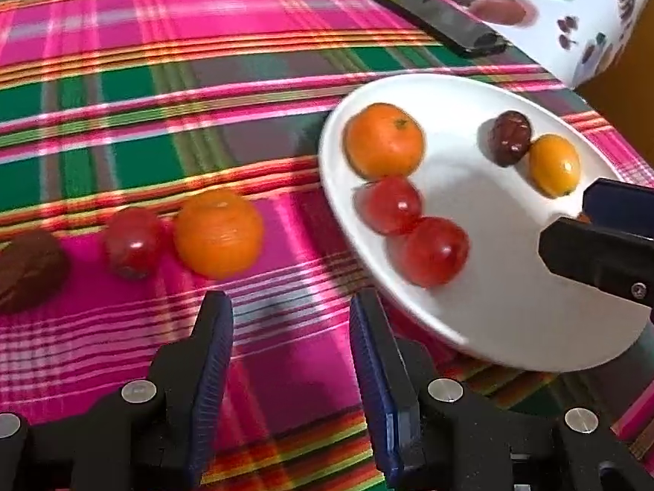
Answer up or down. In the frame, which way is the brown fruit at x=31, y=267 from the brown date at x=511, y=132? down
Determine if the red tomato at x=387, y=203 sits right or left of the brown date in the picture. left
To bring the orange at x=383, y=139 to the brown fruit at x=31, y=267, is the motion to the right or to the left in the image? left
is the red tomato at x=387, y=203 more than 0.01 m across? yes
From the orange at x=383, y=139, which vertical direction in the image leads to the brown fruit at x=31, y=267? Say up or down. down
